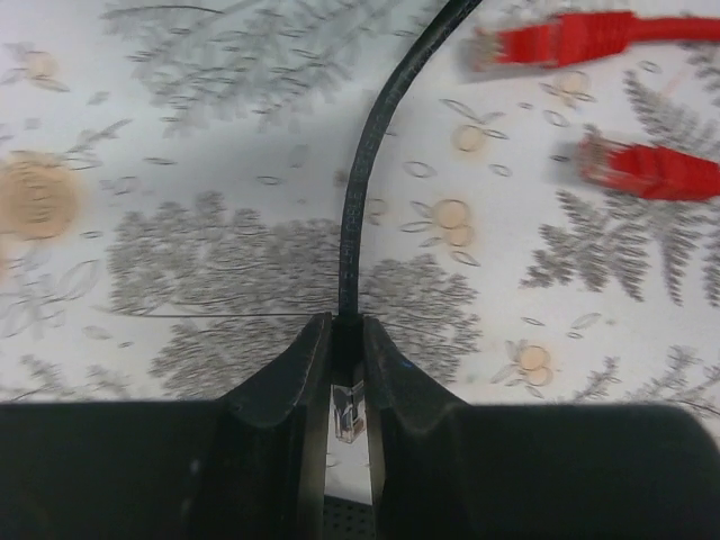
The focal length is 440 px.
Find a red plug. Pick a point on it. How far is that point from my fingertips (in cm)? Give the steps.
Where the fingertips would meet: pixel (347, 327), depth ~ 14.9 cm
Red plug: pixel (644, 171), depth ~ 12.4 cm
Forward = object depth - fingertip depth = 12.4 - 14.9 = -2.5 cm
Right of the fingertips ~ 8.4 cm
Down from the fingertips ~ -4.7 cm
Total distance = sqrt(forward**2 + right**2 + down**2) = sqrt((-2.5)**2 + 8.4**2 + (-4.7)**2) = 9.9 cm
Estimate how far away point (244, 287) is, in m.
0.155
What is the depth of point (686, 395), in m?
0.156
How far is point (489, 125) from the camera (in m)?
0.135
